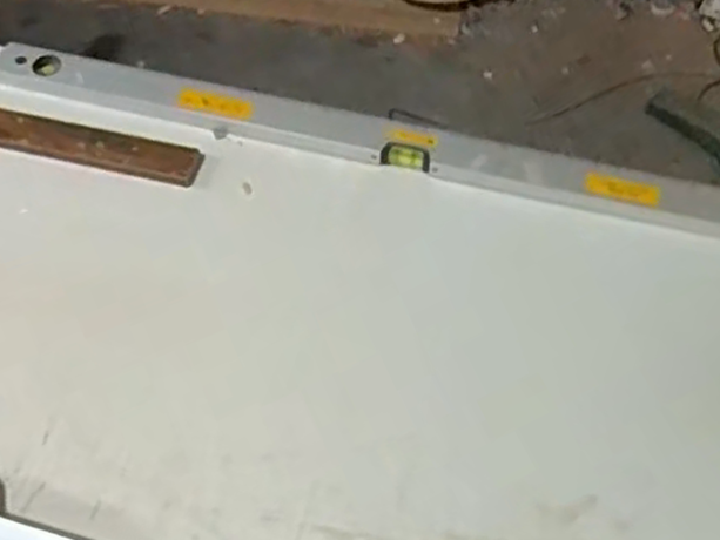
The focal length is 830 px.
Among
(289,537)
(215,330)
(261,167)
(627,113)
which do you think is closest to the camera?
(289,537)

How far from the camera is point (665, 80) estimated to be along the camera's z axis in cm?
200.4

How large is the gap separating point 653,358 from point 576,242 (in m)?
0.136

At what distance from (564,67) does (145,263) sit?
151.8cm

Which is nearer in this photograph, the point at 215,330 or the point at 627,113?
the point at 215,330

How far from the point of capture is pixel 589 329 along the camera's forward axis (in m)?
0.797

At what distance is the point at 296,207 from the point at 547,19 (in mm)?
1530

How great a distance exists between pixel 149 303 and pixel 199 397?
0.114 meters

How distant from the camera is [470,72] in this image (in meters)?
2.034

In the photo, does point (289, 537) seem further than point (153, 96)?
No

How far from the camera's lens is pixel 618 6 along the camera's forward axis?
2.137 metres

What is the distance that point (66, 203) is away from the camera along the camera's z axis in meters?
0.859

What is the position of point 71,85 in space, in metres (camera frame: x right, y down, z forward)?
(-0.322, -0.206, 0.921)

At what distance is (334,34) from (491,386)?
152.7cm

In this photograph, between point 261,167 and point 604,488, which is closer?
point 604,488

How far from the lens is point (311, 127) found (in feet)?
2.971

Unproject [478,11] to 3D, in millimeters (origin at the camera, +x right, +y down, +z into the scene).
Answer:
(304, -664, 2152)

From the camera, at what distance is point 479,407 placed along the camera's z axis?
0.762 m

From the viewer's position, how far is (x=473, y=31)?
2180 millimetres

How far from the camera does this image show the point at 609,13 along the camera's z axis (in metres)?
2.143

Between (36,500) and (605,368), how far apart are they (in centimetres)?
52.0

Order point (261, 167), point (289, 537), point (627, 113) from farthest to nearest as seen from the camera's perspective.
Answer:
point (627, 113), point (261, 167), point (289, 537)

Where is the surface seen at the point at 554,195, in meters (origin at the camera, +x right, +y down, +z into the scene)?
(0.200, -0.076, 0.860)
